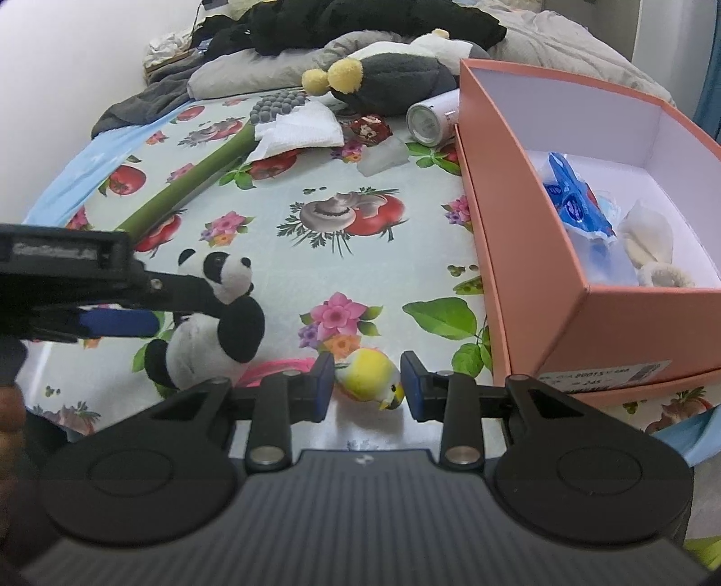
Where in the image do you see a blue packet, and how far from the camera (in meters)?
(572, 203), 0.205 meters

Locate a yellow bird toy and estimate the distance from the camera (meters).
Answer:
[367,372], 0.150 meters

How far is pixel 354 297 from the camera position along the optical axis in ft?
0.829

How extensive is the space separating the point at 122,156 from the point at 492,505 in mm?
761

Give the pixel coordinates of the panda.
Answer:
[212, 334]

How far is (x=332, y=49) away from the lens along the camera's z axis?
1.846 ft

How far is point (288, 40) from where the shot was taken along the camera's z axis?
62.0cm

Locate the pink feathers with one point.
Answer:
[275, 368]

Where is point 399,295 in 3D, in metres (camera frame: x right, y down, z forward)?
(0.026, 0.011, 0.250)

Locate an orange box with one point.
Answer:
(518, 235)

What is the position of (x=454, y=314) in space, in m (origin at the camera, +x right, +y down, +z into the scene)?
(0.064, 0.024, 0.235)

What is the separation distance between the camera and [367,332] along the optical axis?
0.230m

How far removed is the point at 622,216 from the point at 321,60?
1.998ft

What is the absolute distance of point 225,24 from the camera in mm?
1352

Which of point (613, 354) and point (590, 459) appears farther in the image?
point (613, 354)

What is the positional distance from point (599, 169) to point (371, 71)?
324mm

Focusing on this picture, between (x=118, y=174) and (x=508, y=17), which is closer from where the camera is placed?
(x=118, y=174)

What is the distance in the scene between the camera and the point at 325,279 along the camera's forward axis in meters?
0.269

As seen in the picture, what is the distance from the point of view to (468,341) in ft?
0.718

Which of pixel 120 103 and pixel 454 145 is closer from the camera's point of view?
pixel 454 145

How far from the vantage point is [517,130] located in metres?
0.360

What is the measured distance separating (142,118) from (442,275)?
828 millimetres
